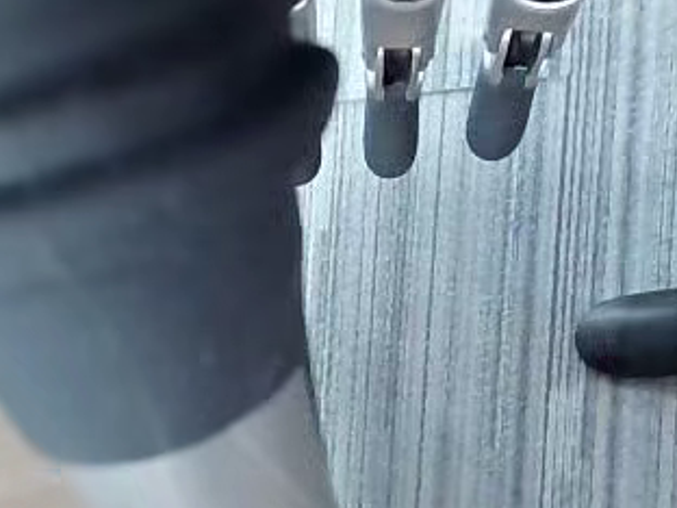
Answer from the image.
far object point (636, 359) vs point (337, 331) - point (337, 331)
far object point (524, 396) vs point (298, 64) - point (524, 396)
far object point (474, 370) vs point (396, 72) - point (474, 370)
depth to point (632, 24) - 596 millimeters
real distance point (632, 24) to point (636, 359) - 288 millimeters
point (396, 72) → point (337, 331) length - 544 millimeters
